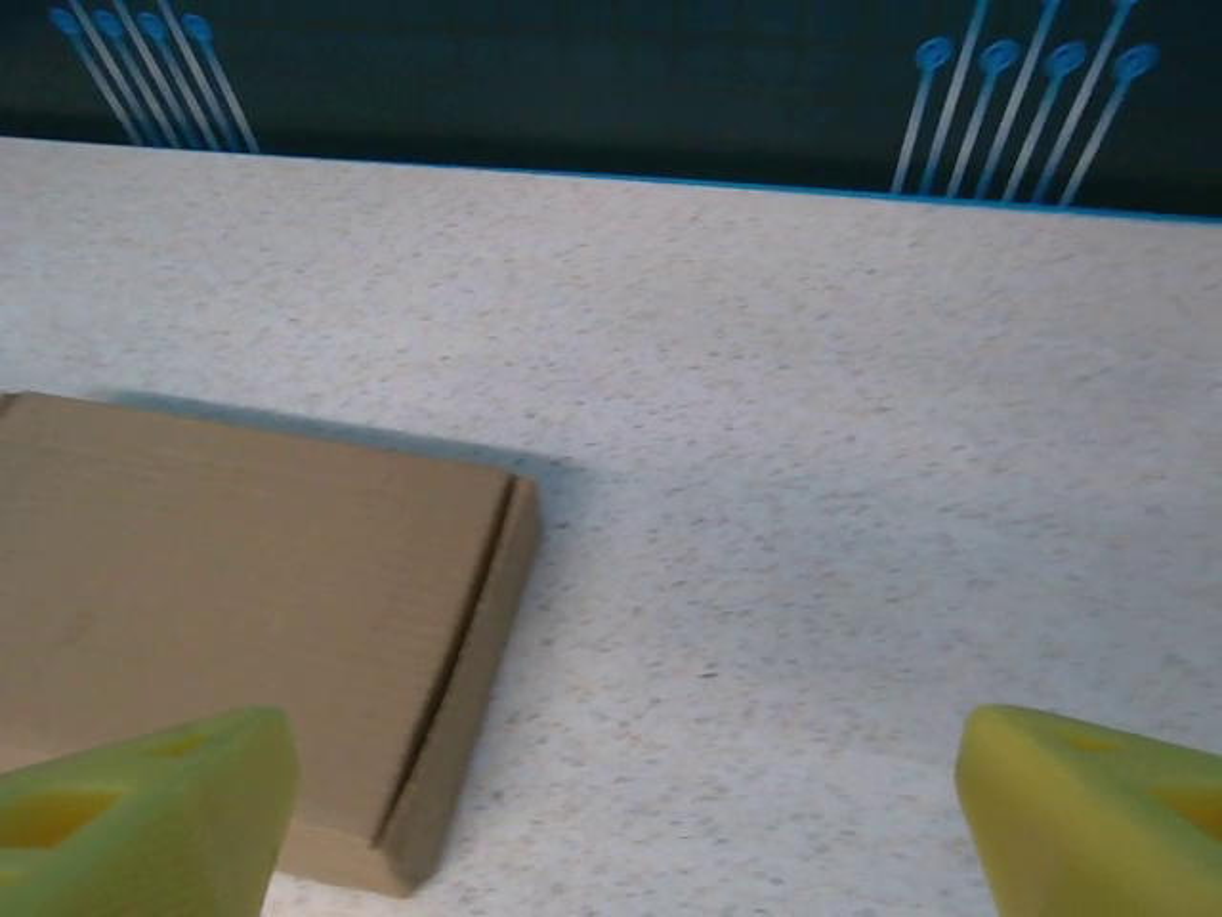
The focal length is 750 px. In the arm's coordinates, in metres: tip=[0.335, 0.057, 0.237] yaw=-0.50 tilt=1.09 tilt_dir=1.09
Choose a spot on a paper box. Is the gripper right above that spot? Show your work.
Paper box: at (230, 612)
Spot straight below the gripper: below the picture
Offset right in the picture ≈ -0.166 m
Offset up in the picture ≈ 0.104 m
Picture right, in the arm's axes = (cos(yaw), sin(yaw)) = (cos(-0.50), sin(-0.50)) = (0.878, -0.479)
Picture up, in the arm's axes = (-sin(yaw), cos(yaw)) = (0.479, 0.878)
Move = offset right × picture right + offset up × picture up = -0.166 × (0.878, -0.479) + 0.104 × (0.479, 0.878) = (-0.096, 0.171) m
New position = tip + move = (0.335, 0.057) + (-0.096, 0.171) = (0.239, 0.228) m
Distance to move = √((-0.096)² + 0.171²) = 0.196 m
Lined up (within 0.02 m)? 0.196 ≥ 0.02, so no
